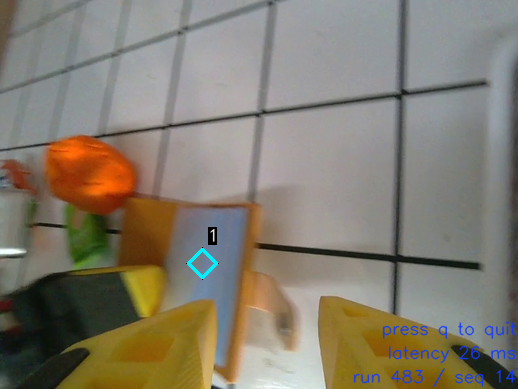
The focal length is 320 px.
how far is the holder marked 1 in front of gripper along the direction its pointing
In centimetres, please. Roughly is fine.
11 centimetres
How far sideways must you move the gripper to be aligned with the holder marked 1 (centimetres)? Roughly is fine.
left 4 centimetres
